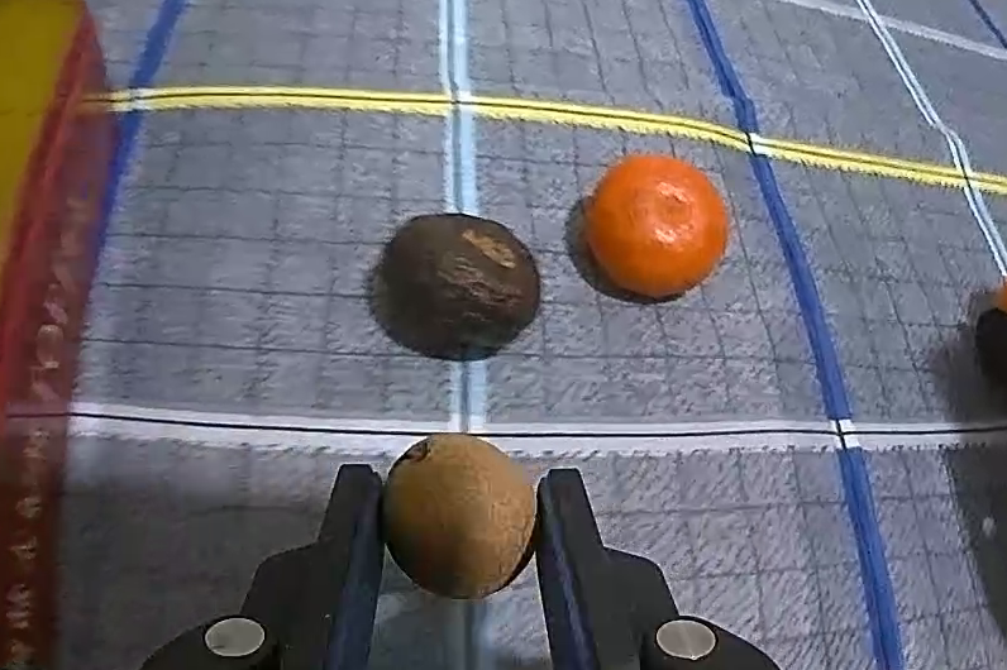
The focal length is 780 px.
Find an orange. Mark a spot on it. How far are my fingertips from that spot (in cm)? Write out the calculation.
Where the fingertips would meet: at (451, 487), depth ≈ 13.1 cm
Orange: at (652, 215), depth ≈ 19.2 cm
Forward = object depth - fingertip depth = 19.2 - 13.1 = 6.1 cm
Right of the fingertips ≈ 5.1 cm
Down from the fingertips ≈ -5.3 cm
Distance = √(forward² + right² + down²) = √(6.1² + 5.1² + (-5.3)²) = 9.6 cm
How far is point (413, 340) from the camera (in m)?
0.193
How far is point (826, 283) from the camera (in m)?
0.219
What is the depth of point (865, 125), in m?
0.269
